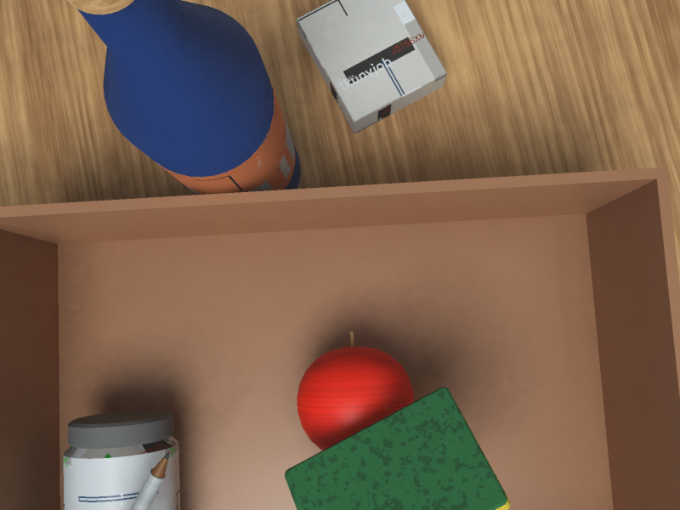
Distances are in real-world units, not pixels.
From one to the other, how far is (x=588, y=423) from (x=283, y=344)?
8.74 inches

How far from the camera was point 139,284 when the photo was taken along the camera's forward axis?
488mm

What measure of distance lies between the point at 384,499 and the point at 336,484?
2.9cm

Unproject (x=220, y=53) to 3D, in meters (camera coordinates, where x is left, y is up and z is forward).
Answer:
(0.050, 0.084, 0.280)

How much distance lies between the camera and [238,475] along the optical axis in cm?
47.1

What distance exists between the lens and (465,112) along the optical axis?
0.50 meters

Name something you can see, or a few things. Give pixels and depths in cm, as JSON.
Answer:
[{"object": "jar", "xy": [120, 460], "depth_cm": 40.6}, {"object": "sponge", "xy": [402, 465], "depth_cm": 36.4}, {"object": "box", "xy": [371, 57], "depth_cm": 47.2}]

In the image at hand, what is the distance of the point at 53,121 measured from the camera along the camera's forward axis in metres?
0.51

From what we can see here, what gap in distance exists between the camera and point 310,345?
479 mm

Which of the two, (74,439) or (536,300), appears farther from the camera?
(536,300)

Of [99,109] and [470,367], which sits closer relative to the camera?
[470,367]

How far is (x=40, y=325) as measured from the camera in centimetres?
45.9

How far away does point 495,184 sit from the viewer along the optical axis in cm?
36.9

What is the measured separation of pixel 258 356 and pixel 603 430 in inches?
9.77

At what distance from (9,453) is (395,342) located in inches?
10.22

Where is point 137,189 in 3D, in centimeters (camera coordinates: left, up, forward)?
(15.2, 4.9, 49.8)

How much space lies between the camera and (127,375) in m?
0.48

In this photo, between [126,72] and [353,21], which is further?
[353,21]
